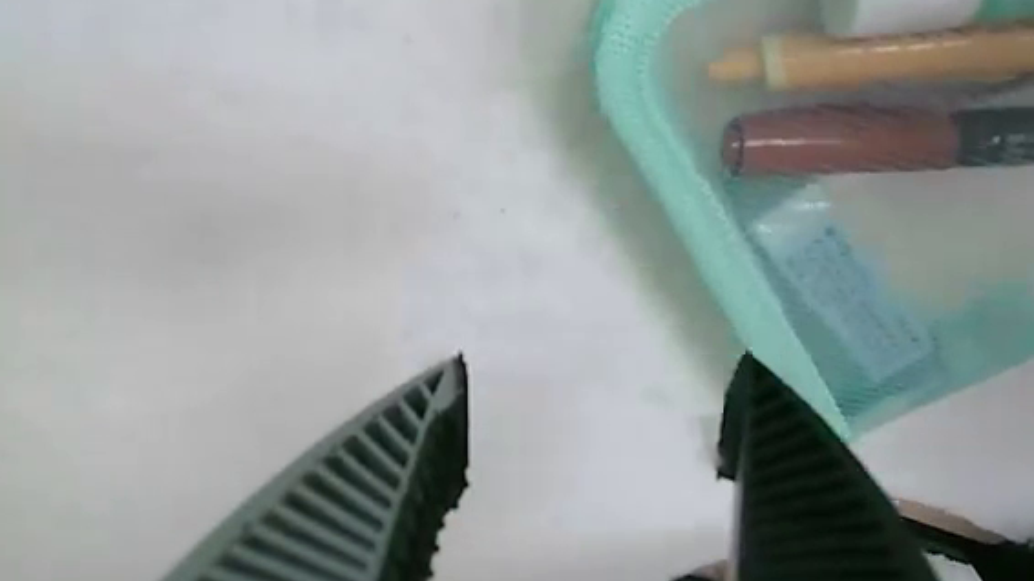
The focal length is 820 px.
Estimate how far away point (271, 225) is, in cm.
17.9
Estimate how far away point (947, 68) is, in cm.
16.5
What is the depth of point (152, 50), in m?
0.158
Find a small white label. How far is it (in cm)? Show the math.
Location: (881, 337)
Edges: (813, 311), (870, 268)
Size in the image = sqrt((870 - 813)^2 + (311 - 268)^2) = 71 px
Actual size ≈ 1.7 cm
Depth = focal length * actual size / size in the image = 820 * 1.7 / 71 = 19.6 cm
